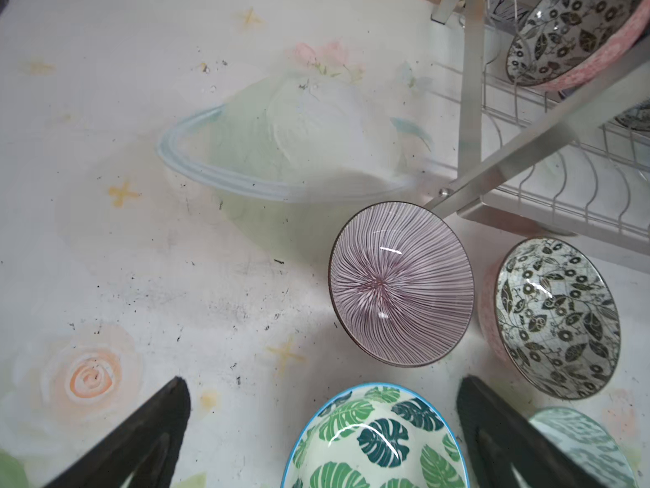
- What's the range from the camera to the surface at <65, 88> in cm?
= 24.5
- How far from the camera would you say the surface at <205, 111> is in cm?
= 26.6
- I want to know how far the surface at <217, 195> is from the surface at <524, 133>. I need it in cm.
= 23.1
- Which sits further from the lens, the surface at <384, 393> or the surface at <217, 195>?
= surface at <217, 195>
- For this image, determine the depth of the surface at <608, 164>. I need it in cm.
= 29.8
